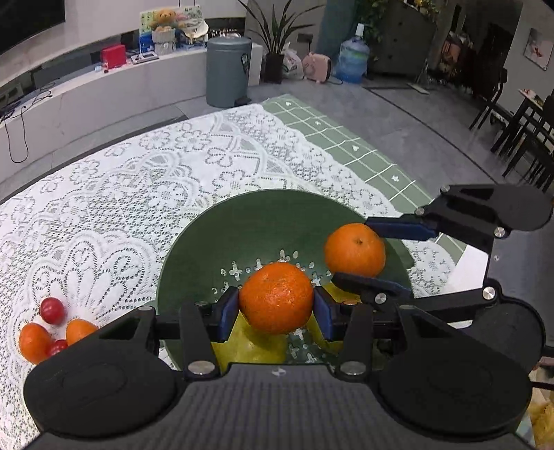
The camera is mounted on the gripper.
Out of the point at (421, 188) and the point at (309, 52), which one is the farther away?
Answer: point at (309, 52)
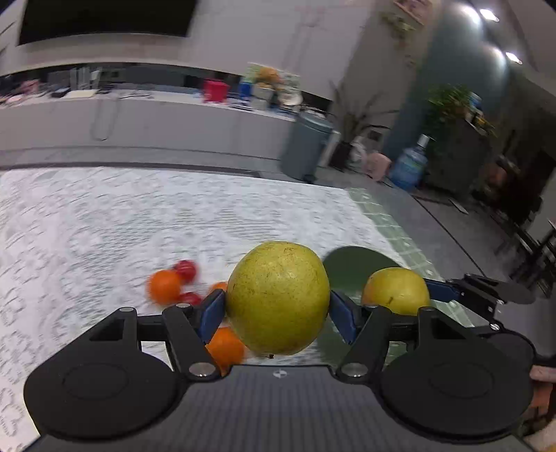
Out of the point at (195, 16) and the point at (371, 183), which one is the farther away?
Answer: point at (371, 183)
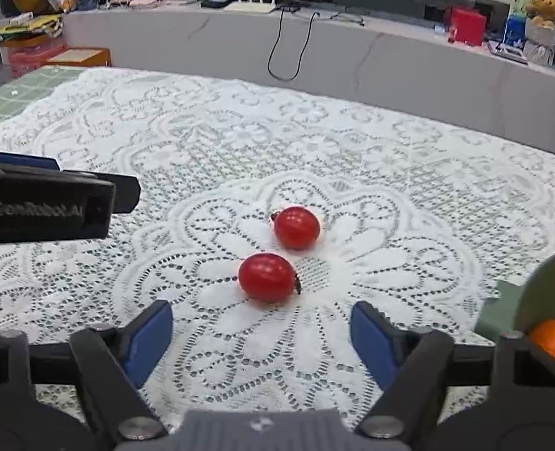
Out of the point at (95, 78) and the point at (507, 11), which one is the farther away?
Answer: point at (507, 11)
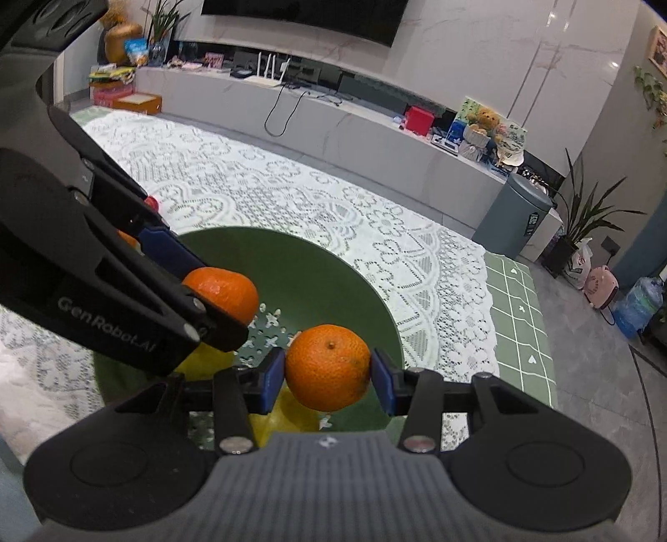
Out of the point at (205, 164) and the point at (74, 203), which one is the farther away?
Answer: point at (205, 164)
